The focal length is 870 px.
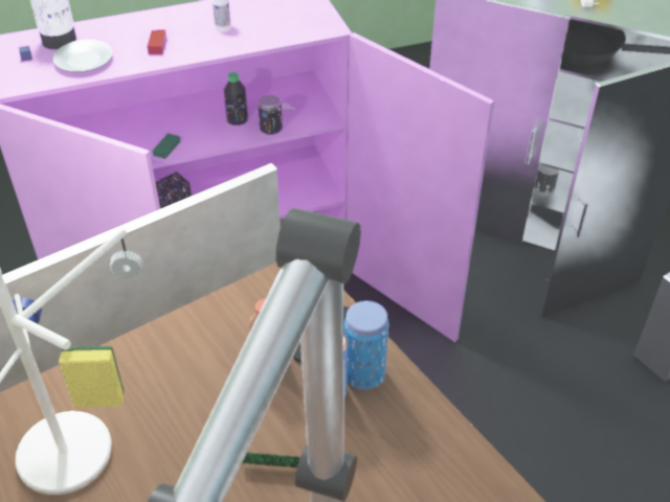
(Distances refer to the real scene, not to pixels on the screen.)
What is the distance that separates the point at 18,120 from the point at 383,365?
3.610 feet

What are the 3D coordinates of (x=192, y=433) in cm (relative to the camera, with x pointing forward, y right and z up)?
(140.6, -23.2, -29.6)

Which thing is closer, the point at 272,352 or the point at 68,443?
the point at 272,352

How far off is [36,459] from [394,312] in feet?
4.916

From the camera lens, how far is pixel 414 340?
2.615 meters

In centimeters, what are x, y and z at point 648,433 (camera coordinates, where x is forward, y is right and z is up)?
(238.1, 85.4, -49.7)

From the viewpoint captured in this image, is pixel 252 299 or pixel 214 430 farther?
pixel 252 299

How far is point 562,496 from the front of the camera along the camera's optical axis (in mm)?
2244

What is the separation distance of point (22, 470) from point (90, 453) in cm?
10.4

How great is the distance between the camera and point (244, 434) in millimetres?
814

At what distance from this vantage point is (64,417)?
1410mm

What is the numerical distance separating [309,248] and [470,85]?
1901 millimetres

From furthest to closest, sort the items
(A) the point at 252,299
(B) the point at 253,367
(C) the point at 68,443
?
(A) the point at 252,299, (C) the point at 68,443, (B) the point at 253,367

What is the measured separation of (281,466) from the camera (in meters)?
1.345

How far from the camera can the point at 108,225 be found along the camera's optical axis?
2113 millimetres

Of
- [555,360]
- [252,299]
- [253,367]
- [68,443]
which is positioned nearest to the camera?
[253,367]

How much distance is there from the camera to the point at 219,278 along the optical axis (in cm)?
179.1

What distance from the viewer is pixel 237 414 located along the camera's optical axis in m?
0.810

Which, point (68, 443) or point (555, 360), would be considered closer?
point (68, 443)

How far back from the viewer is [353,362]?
1.423 m

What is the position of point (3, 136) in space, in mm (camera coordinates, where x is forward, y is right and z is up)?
(2064, -791, 274)

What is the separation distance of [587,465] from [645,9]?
1.232 metres

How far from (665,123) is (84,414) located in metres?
1.673
